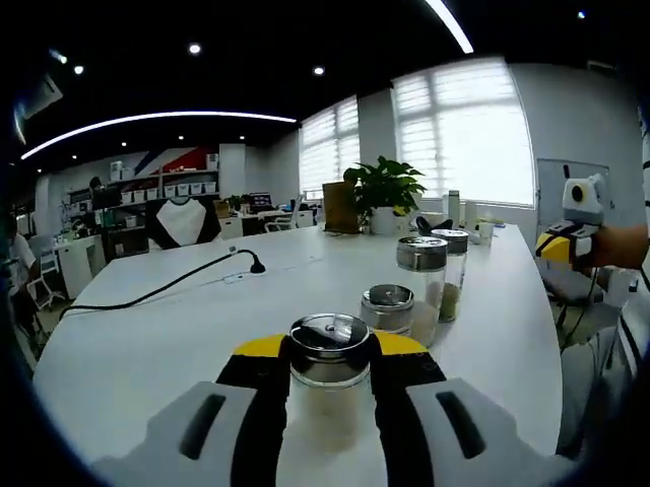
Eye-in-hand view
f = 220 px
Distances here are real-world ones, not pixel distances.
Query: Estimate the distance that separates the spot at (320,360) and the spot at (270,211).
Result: 319.5 centimetres
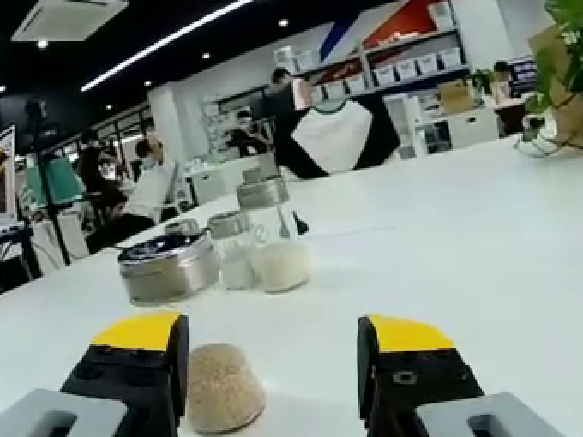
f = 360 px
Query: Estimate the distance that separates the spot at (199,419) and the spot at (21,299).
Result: 55.2 centimetres
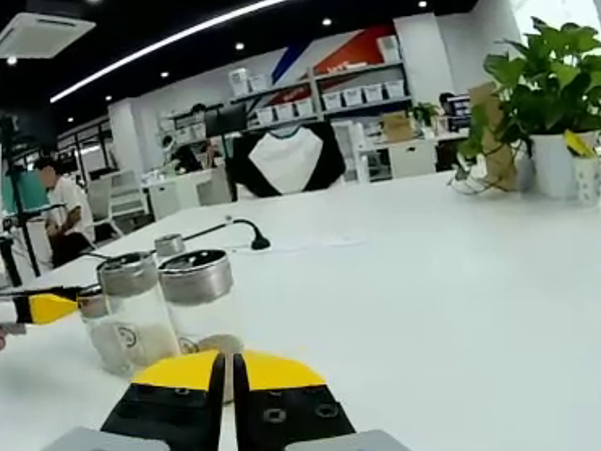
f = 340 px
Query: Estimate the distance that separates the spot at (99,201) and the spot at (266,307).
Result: 268.7 centimetres
